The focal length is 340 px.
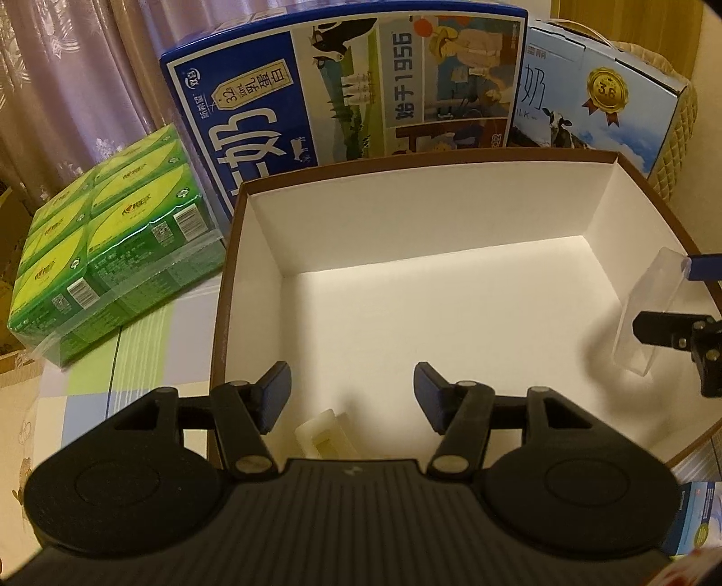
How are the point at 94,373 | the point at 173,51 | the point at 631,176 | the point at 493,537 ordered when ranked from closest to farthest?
the point at 493,537, the point at 173,51, the point at 631,176, the point at 94,373

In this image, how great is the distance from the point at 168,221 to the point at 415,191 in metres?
0.21

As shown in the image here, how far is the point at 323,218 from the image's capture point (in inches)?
10.58

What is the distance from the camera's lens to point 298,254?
0.30 m

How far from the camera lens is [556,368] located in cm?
24.0

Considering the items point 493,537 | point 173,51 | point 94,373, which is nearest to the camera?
point 493,537

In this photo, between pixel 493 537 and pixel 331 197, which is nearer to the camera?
pixel 493 537

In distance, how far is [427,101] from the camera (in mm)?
237

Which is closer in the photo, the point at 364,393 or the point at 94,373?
the point at 364,393

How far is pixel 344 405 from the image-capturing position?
0.25 metres

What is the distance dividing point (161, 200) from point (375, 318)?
22.8 centimetres

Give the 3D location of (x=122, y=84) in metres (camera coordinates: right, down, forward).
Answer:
(-0.826, -0.728, 0.825)

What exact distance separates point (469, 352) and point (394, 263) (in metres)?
0.11

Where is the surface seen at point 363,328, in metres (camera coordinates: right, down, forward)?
(0.009, 0.036, 0.286)

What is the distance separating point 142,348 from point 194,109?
0.24 m

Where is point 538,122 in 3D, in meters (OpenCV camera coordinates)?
(0.213, -0.189, 0.310)

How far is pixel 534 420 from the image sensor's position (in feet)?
0.24

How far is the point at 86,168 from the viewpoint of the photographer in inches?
40.76

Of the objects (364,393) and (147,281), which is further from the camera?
(147,281)

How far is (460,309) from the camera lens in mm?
285

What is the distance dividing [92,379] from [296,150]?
318 millimetres

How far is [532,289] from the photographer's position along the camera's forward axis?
0.29m

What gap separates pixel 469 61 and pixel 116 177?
1.304 feet
